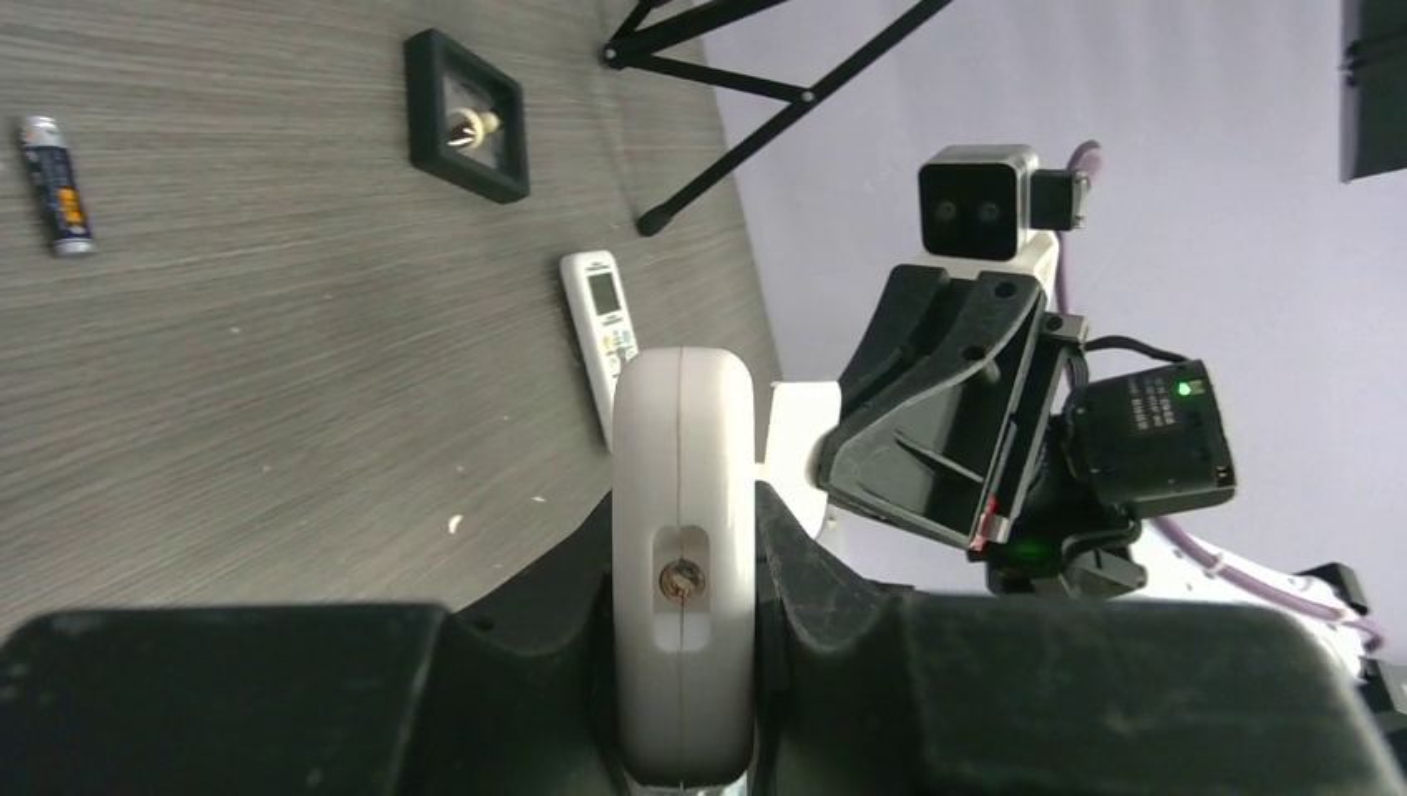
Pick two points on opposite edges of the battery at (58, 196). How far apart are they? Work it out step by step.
Real size ≈ 4.4 cm
Opposite edges: (34, 117), (77, 255)
Apparent size = sqrt((77 - 34)^2 + (255 - 117)^2) = 145 px
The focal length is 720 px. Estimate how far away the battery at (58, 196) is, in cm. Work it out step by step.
Distance = focal length * real size / apparent size = 720 * 4.4 / 145 = 21.8 cm
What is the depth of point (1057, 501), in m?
0.331
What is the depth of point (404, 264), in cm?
34.5
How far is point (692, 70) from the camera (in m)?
0.518
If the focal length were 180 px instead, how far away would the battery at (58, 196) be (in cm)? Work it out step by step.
Distance = focal length * real size / apparent size = 180 * 4.4 / 145 = 5.5 cm
